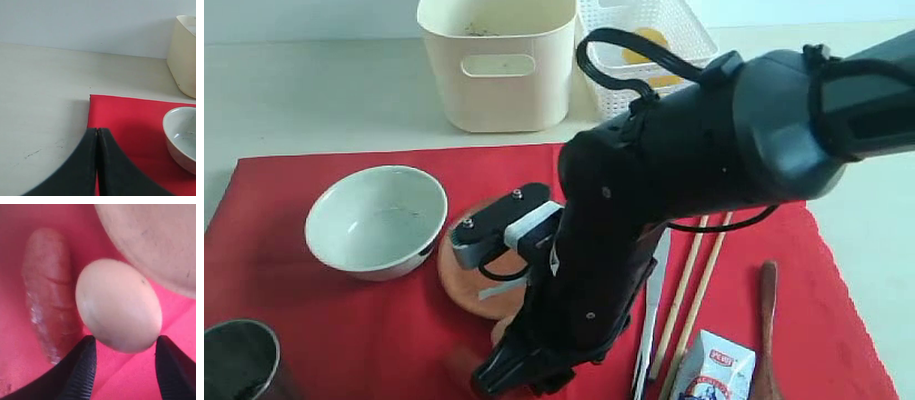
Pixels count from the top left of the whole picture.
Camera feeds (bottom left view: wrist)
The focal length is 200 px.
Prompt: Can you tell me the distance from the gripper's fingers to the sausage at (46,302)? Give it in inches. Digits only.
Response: 2.2

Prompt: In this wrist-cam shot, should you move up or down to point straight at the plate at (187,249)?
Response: up

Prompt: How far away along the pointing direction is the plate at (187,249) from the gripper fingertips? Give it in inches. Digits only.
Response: 0.7

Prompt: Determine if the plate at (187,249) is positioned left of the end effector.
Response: no

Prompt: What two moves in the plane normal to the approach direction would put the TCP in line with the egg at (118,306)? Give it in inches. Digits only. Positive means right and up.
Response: (-0.2, +1.3)

